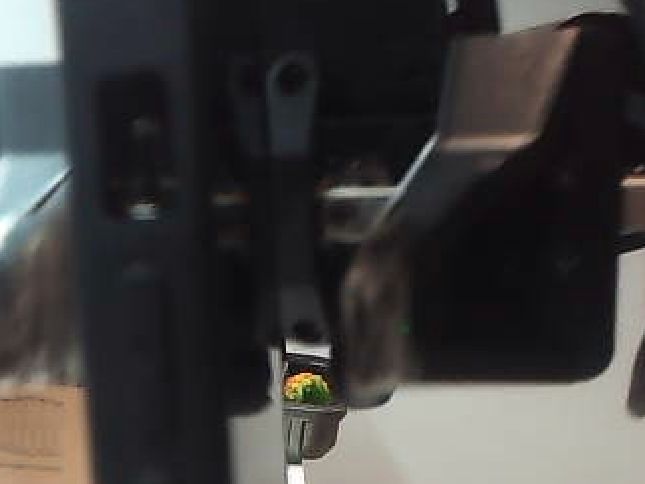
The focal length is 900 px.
- The spot at (411, 439) farther than the spot at (614, 181) by?
[1] 2.245 m
[2] 1.075 m
[3] 0.515 m
- [1]
- The spot at (520, 461) farther than the spot at (576, 354) by?
[1] 2.257 m
[2] 1.047 m
- [1]
- Under 0.096 m from the camera, the spot at (489, 104)?
[1] Yes
[2] No
- [2]
- Camera-to-spot at (540, 330) range?
[1] 0.079 m
[2] 0.162 m
- [2]
- The spot at (606, 165) is less than 0.34 m from camera, true?
[1] No
[2] Yes
- [2]
